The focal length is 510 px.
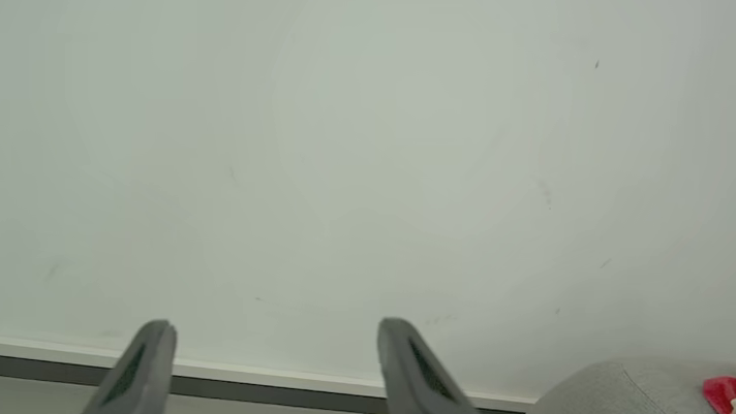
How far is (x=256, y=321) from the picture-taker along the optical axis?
70.5 centimetres

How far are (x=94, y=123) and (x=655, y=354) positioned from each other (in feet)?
3.216

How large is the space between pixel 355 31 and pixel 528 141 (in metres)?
0.270

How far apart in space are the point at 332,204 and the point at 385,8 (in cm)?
22.9

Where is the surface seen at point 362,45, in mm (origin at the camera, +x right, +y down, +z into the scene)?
(-10, -177, 606)

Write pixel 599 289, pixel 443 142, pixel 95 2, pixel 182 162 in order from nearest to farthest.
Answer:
pixel 95 2
pixel 182 162
pixel 443 142
pixel 599 289

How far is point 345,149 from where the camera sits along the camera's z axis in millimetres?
646

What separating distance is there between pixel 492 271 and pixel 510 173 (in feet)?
0.486

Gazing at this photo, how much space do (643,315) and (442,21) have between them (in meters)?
0.607

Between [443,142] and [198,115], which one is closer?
[198,115]

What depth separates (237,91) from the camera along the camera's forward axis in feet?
1.907

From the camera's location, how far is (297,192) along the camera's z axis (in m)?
0.648

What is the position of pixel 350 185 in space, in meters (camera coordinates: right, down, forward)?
(-0.023, -0.027, 0.666)

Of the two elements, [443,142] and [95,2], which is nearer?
[95,2]

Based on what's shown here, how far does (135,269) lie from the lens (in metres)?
0.620

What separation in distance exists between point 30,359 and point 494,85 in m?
0.711

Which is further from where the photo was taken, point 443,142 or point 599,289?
point 599,289

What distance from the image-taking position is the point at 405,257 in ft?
2.401

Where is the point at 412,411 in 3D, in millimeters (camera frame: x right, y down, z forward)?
(8, 35, 84)

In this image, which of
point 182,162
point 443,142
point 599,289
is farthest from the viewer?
point 599,289

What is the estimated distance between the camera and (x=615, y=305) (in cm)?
88.1

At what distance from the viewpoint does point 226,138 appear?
596 mm

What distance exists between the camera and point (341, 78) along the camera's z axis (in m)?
0.613
